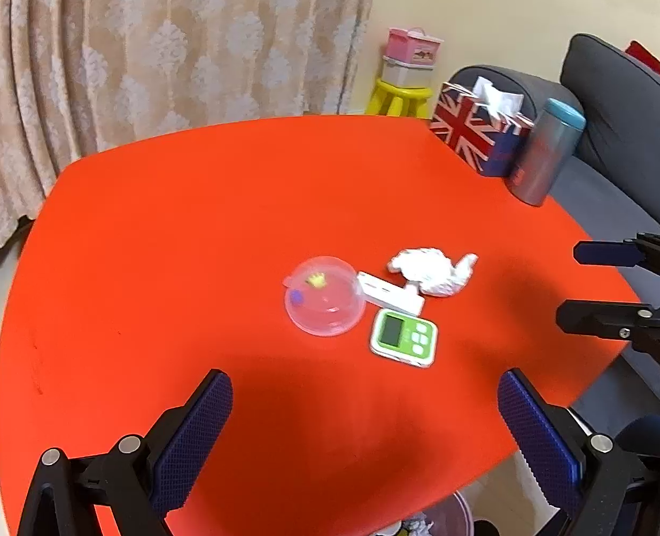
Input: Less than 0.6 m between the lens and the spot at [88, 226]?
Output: yes
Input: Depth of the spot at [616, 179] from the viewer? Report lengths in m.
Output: 0.703 m
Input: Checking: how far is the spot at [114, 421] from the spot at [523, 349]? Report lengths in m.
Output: 0.325 m
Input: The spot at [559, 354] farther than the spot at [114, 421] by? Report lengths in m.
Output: 0.072 m
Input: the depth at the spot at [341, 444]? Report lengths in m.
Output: 0.182 m
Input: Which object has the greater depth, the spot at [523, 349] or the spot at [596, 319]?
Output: the spot at [523, 349]
